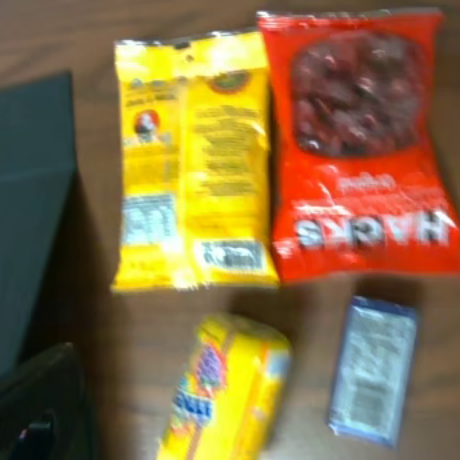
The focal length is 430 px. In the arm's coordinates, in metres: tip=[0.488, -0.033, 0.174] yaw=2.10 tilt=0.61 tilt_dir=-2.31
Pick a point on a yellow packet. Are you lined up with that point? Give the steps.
Yellow packet: pixel (194, 82)
Spot straight below the gripper: (343, 316)
Error right in the picture ≈ -0.094 m
Error up in the picture ≈ 0.152 m
Picture right, in the arm's axes = (cos(yaw), sin(yaw)) = (cos(2.10), sin(2.10)) = (-0.505, 0.863)
Picture up, in the arm's axes = (-sin(yaw), cos(yaw)) = (-0.863, -0.505)
Move = error right · picture right + error up · picture up = -0.094 · (-0.505, 0.863) + 0.152 · (-0.863, -0.505) = (-0.084, -0.158) m
New position = tip + move = (0.488, -0.033) + (-0.084, -0.158) = (0.404, -0.191) m
Distance to move = √((-0.084)² + (-0.158)²) = 0.179 m
Lined up (within 0.02 m)? 0.179 ≥ 0.02, so no
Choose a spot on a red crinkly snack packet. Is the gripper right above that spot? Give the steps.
Red crinkly snack packet: pixel (368, 219)
Spot straight below the gripper: (343, 316)
Error right in the picture ≈ 0.018 m
Error up in the picture ≈ 0.058 m
Picture right, in the arm's axes = (cos(yaw), sin(yaw)) = (cos(2.10), sin(2.10)) = (-0.505, 0.863)
Picture up, in the arm's axes = (-sin(yaw), cos(yaw)) = (-0.863, -0.505)
Move = error right · picture right + error up · picture up = 0.018 · (-0.505, 0.863) + 0.058 · (-0.863, -0.505) = (-0.059, -0.014) m
New position = tip + move = (0.488, -0.033) + (-0.059, -0.014) = (0.429, -0.047) m
Distance to move = √((-0.059)² + (-0.014)²) = 0.061 m
Lined up (within 0.02 m)? 0.061 ≥ 0.02, so no
